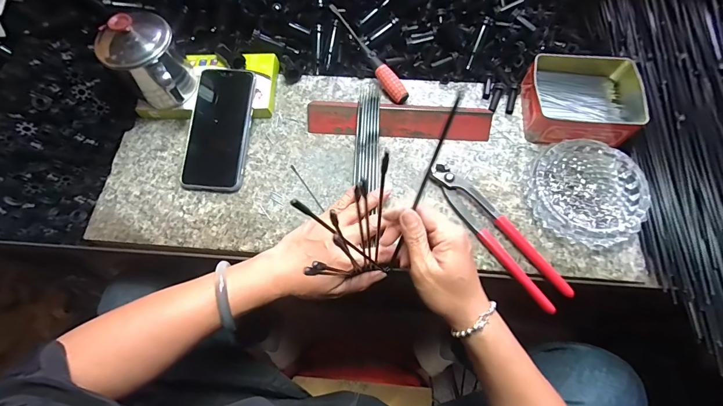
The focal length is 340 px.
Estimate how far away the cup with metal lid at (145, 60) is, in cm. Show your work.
Edges: (109, 18), (189, 99)
Physical size parallel to the image plane ≈ 13.5 cm
Apparent size = √((189 − 109)² + (99 − 18)²) = 114 px
Distance from the camera = focal length × physical size / apparent size = 340 × 13.5 / 114 = 40.3 cm
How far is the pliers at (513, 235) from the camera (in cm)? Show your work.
Edges: (429, 174), (555, 309)
Physical size parallel to the image plane ≈ 20.7 cm
Apparent size = √((555 − 429)² + (309 − 174)²) = 185 px
Distance from the camera = focal length × physical size / apparent size = 340 × 20.7 / 185 = 38.0 cm
